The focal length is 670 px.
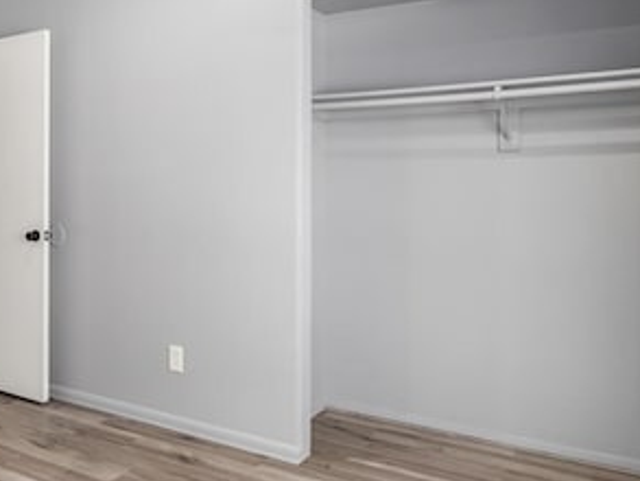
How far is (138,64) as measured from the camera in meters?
3.24

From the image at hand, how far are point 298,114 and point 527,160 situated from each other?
1.08 m

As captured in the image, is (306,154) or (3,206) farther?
(3,206)

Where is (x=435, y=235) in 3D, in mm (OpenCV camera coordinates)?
(539, -35, 3404)

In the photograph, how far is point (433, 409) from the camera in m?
3.48

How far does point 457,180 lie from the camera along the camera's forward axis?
131 inches

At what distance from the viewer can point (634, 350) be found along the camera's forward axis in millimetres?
3074

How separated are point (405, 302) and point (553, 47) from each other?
1375 mm

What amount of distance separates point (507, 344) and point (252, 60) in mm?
1751

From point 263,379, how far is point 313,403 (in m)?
0.62

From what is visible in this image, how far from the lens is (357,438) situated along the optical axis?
3.31m

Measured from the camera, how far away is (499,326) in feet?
10.9

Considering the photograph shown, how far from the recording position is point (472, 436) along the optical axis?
11.1 ft

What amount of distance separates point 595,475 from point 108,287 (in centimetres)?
236

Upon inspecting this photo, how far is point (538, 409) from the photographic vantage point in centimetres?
326

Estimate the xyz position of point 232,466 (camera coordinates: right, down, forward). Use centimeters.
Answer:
(-39, 96, 291)

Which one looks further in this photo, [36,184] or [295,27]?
[36,184]

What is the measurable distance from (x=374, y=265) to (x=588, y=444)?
47.2 inches

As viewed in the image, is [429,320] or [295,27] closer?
[295,27]

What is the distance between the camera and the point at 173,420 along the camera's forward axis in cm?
328

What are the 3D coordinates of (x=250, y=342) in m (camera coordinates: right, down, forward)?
(-0.33, 0.46, 3.08)
